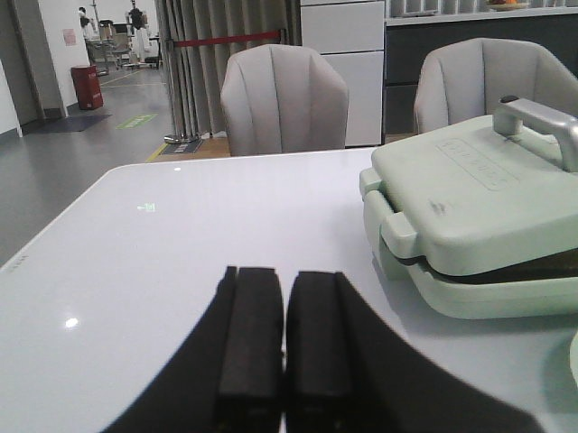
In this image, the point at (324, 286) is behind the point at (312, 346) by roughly 2 centimetres.
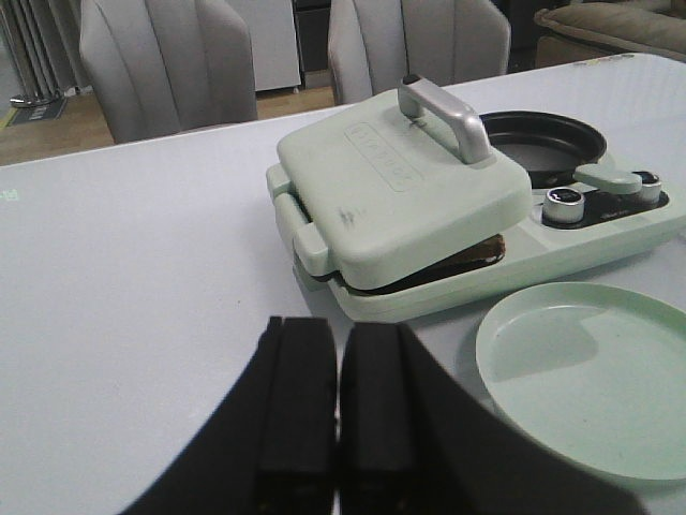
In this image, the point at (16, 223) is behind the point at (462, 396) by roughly 58 centimetres.
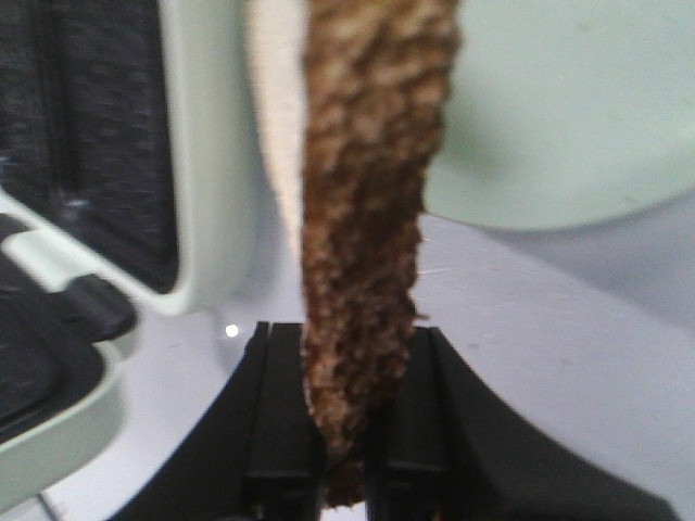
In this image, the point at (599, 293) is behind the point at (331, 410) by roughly 8 centimetres.
